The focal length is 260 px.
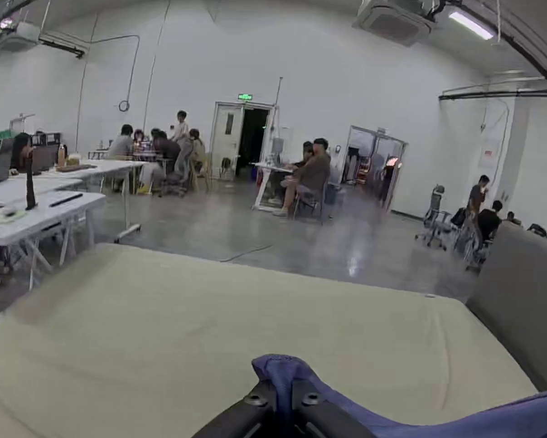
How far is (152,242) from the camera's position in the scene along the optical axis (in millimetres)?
2377

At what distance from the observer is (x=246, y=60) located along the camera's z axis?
5.972 meters

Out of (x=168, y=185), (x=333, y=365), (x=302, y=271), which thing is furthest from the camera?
(x=168, y=185)

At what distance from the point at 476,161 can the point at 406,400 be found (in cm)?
854.6

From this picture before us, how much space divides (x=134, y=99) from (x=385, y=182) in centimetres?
743.6

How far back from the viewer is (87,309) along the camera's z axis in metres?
0.644

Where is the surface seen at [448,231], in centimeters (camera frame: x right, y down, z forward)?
(339.9, 9.6, 429.6)

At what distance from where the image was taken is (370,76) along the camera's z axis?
236.81 inches

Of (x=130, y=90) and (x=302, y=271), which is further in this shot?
(x=130, y=90)

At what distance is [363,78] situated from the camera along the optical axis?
603.6 centimetres

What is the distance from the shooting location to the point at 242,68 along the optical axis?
6.035 metres

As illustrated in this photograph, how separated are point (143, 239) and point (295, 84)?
5528mm

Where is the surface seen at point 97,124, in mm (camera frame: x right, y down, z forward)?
(-5066, -3000, 6238)

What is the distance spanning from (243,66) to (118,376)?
23.157 feet

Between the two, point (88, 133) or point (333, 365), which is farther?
point (88, 133)

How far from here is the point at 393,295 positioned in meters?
1.085

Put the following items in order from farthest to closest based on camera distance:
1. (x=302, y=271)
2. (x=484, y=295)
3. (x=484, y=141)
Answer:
(x=484, y=141), (x=302, y=271), (x=484, y=295)

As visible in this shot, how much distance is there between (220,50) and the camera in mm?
5881

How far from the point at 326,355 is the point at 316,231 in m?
3.146

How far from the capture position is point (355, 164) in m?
7.091

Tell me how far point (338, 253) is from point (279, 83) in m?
5.048

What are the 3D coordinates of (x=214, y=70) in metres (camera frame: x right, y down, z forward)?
(-1.508, -3.931, 6.027)

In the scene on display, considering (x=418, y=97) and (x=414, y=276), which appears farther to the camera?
(x=418, y=97)
